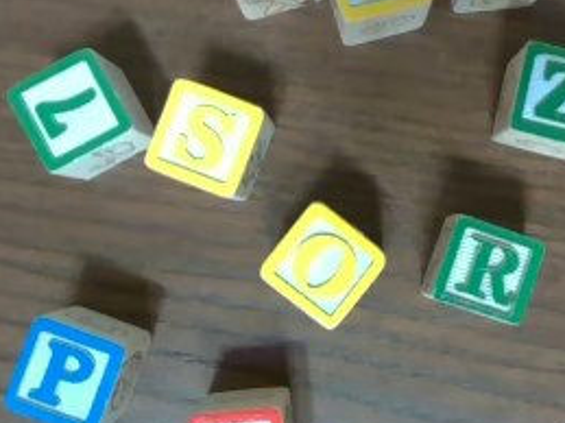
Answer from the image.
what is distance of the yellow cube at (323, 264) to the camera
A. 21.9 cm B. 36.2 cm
A

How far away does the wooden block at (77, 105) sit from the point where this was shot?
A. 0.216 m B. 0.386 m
A

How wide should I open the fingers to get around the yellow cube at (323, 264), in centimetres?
2.9 cm

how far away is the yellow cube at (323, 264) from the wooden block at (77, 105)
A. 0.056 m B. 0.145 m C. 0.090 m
C

